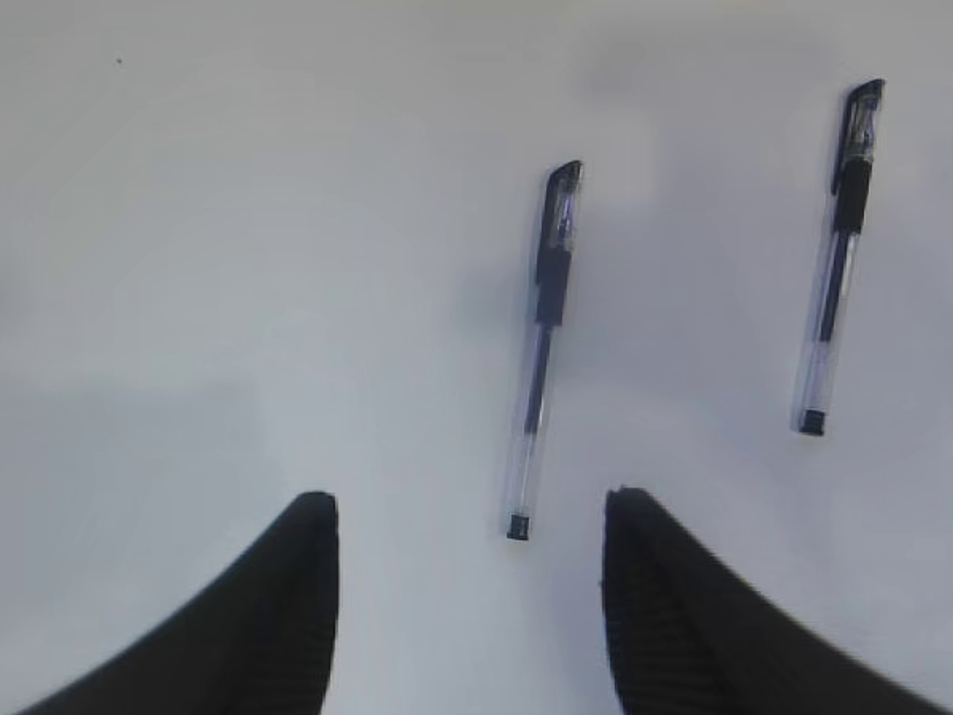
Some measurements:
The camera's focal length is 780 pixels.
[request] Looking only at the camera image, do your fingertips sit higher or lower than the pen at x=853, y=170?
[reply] lower
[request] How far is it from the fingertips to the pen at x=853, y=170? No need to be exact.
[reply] 27cm
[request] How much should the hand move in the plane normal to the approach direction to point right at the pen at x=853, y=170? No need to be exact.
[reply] right 16cm and up 2cm
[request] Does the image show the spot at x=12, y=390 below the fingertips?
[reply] no
